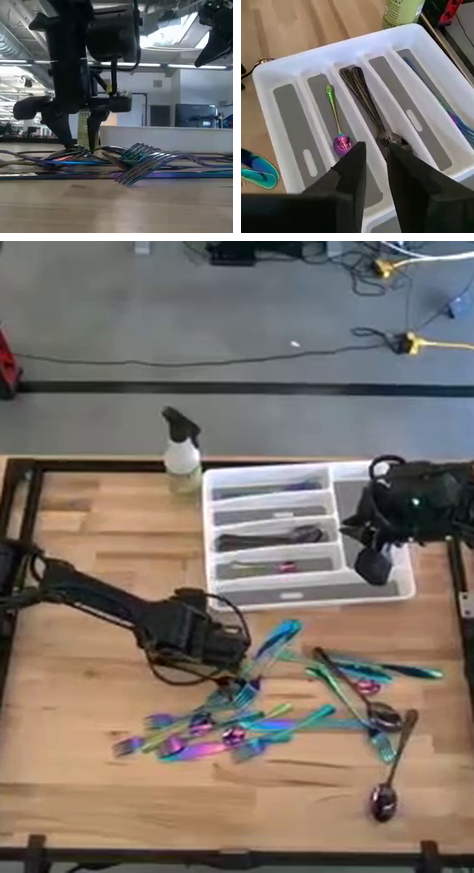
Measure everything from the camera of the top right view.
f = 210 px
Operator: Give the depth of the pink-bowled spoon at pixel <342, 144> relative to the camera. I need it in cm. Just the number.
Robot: 30.6
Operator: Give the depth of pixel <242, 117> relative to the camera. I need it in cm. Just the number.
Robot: 33.3
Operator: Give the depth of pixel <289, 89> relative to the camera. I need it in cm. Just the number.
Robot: 35.7
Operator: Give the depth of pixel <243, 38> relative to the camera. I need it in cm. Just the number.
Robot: 40.8
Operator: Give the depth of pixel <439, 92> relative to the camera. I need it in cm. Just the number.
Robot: 37.0
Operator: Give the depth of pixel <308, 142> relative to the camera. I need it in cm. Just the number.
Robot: 31.7
